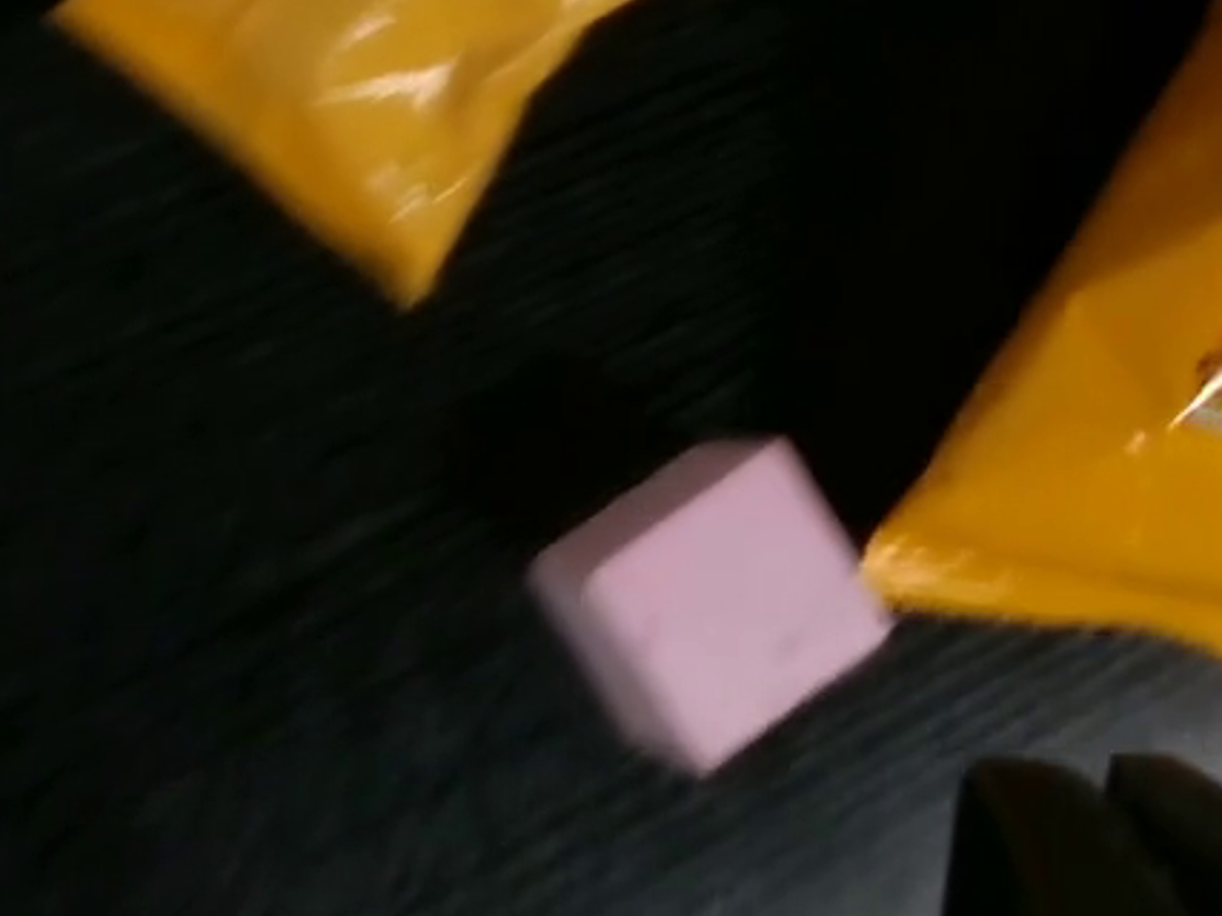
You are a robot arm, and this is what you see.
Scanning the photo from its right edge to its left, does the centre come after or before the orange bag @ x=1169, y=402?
after
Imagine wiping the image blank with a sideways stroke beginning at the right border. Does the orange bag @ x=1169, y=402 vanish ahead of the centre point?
yes
